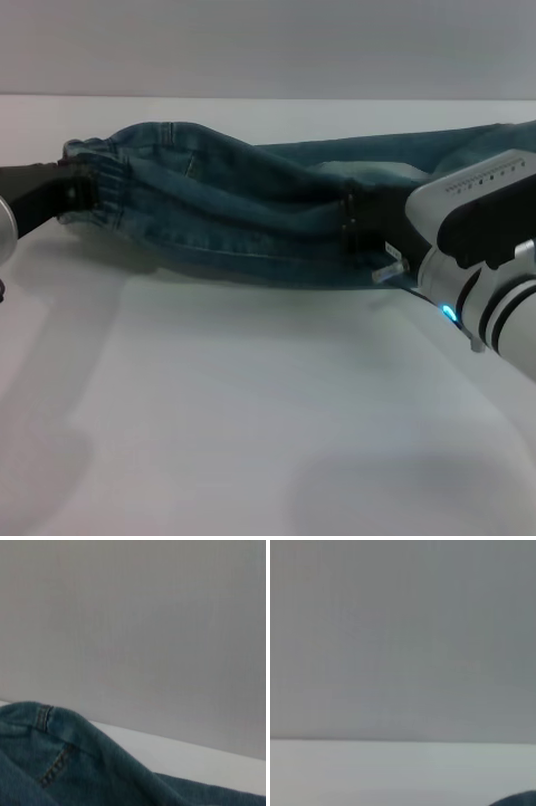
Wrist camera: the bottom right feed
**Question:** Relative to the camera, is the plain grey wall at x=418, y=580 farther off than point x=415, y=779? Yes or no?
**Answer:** No.

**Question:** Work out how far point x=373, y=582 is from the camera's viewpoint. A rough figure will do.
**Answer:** Around 371 mm.

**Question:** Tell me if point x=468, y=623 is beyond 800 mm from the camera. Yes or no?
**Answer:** No.

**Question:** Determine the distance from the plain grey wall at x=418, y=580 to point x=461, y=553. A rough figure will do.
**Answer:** Around 34 mm.

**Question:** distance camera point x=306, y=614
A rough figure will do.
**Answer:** Around 383 mm.

